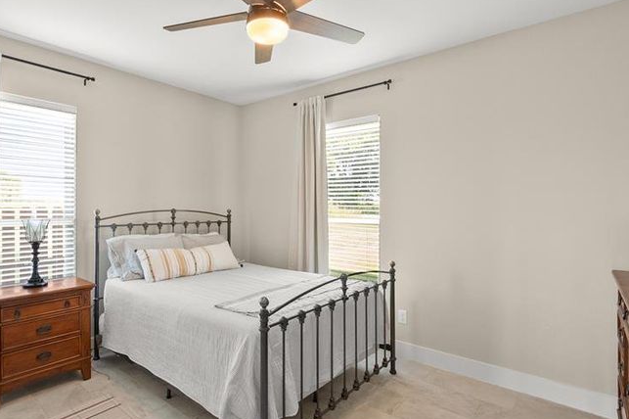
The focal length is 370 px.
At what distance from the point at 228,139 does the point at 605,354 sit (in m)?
4.10

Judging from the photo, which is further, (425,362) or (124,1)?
(425,362)

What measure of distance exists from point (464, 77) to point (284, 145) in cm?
203

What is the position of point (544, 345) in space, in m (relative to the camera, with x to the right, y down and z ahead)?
(1.65, 0.98, 2.87)

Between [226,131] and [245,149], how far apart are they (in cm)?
33

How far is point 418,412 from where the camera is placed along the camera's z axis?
8.44ft

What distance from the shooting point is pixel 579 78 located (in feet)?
8.98

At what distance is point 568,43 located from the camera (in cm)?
277

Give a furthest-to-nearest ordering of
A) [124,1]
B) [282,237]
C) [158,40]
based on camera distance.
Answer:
1. [282,237]
2. [158,40]
3. [124,1]

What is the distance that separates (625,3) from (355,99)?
79.1 inches

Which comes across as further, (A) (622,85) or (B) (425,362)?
(B) (425,362)

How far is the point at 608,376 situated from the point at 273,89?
12.5 ft

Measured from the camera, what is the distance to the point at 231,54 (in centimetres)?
320

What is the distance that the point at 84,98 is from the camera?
3240 millimetres

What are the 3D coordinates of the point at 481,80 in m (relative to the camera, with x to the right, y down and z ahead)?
(1.31, -1.03, 3.10)

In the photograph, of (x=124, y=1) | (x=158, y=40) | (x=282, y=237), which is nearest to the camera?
(x=124, y=1)

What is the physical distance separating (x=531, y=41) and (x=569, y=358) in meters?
2.30

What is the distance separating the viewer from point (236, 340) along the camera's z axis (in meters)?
2.02

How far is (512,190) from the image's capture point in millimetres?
2986

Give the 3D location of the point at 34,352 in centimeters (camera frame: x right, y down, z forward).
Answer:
(-201, 103, 247)

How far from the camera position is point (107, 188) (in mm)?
3409

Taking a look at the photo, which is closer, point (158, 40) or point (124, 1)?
point (124, 1)

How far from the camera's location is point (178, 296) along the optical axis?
2615 millimetres
